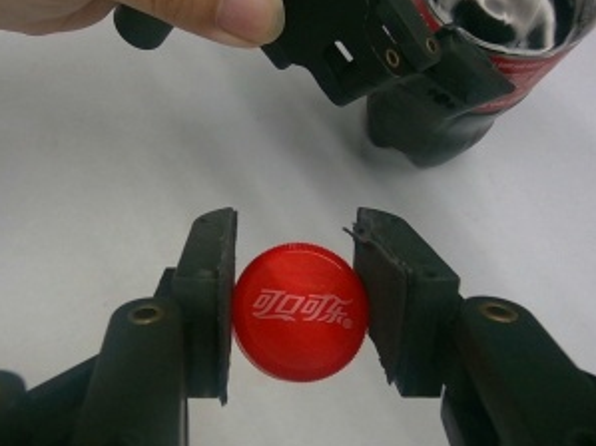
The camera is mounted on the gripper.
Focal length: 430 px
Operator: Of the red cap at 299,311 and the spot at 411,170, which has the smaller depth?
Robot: red cap at 299,311
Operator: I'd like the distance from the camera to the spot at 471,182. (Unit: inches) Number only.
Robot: 9
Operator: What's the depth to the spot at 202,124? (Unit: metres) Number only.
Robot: 0.24
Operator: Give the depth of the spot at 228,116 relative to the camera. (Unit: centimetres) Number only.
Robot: 24
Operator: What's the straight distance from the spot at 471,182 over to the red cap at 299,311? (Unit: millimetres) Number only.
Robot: 188
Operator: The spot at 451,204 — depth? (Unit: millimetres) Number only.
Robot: 234
